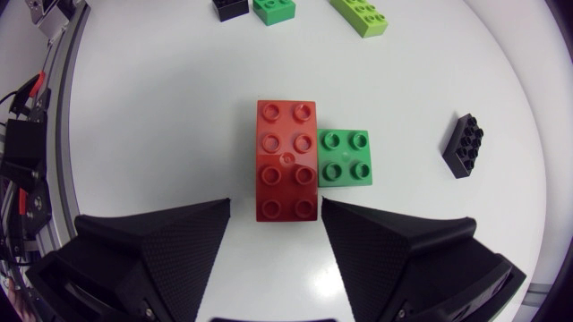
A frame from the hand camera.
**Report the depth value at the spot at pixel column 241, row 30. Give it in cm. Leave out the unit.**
16.9

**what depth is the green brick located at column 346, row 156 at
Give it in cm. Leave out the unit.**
10.5

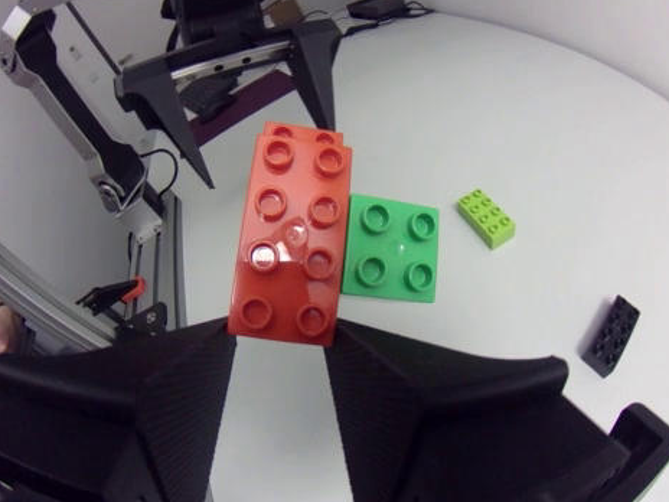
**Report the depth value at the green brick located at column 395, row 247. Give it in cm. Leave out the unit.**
10.0

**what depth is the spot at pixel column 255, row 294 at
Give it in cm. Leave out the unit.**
9.1

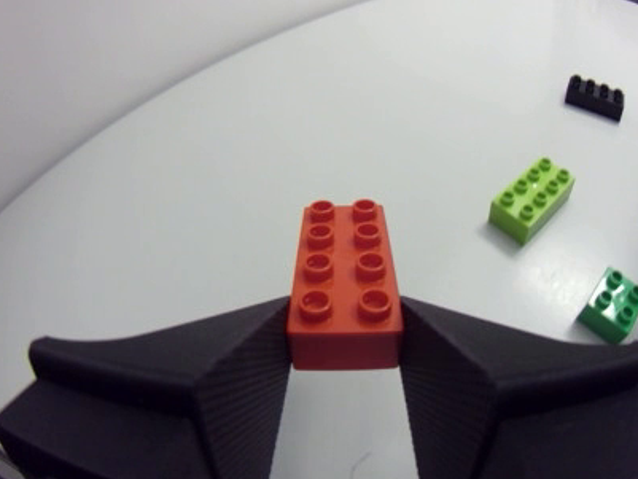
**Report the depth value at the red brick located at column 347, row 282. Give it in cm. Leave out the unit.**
10.8

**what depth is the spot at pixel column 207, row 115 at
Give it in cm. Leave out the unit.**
40.2

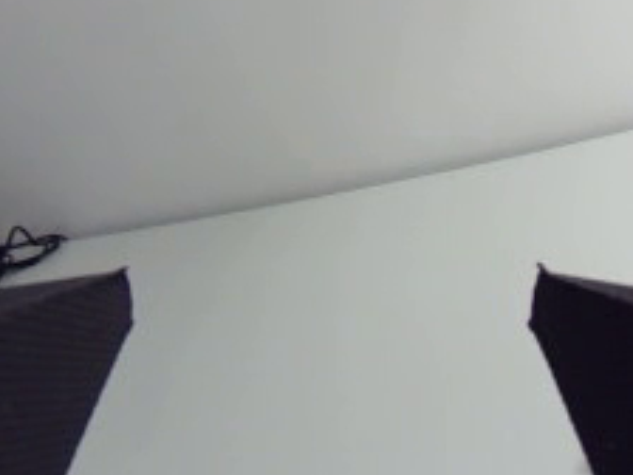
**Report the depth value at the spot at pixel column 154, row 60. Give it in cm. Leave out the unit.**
75.7

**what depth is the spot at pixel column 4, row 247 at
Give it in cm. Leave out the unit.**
81.0

